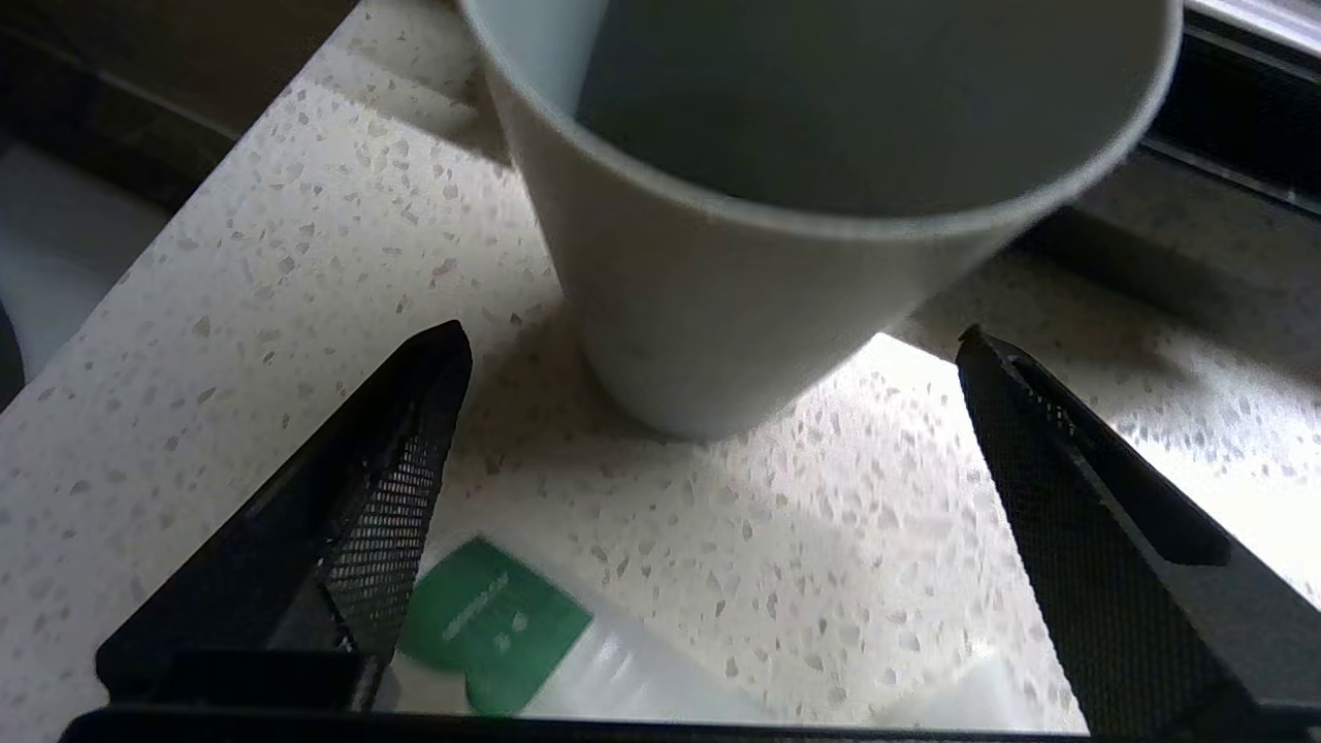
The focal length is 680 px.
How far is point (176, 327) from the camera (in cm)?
16.6
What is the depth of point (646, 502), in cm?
16.0
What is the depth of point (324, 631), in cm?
6.9
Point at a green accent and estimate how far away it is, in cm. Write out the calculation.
Position in the image: (492, 625)
Edge pixels: (451, 671), (529, 569)
Size in the image = √((529 − 451)² + (671 − 569)²) = 128 px
Physical size ≈ 2.3 cm
Depth = focal length × physical size ÷ size in the image = 680 × 2.3 ÷ 128 = 12.2 cm
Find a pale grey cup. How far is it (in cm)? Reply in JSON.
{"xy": [731, 246], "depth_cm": 6.1}
